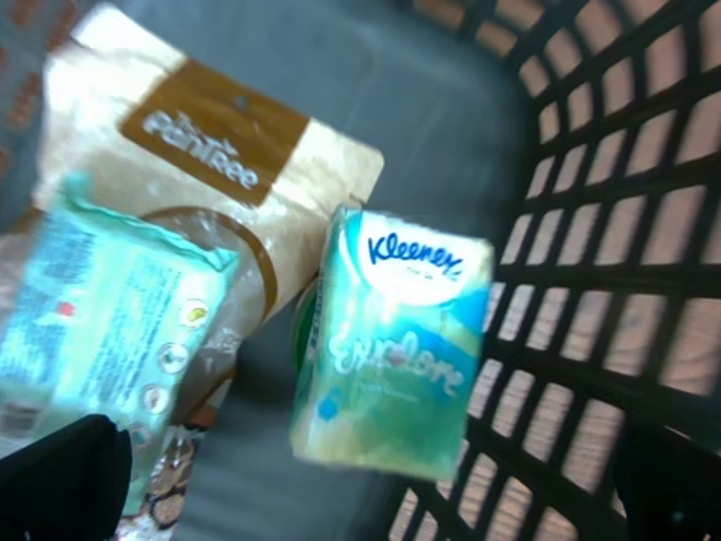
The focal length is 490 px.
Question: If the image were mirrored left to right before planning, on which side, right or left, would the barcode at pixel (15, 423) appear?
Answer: right

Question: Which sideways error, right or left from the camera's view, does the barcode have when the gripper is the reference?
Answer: left

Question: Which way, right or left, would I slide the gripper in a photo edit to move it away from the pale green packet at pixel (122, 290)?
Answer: right

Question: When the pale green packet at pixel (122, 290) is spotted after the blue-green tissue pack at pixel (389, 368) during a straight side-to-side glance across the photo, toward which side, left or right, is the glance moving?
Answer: left

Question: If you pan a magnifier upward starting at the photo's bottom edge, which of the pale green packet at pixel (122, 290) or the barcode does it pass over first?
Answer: the barcode

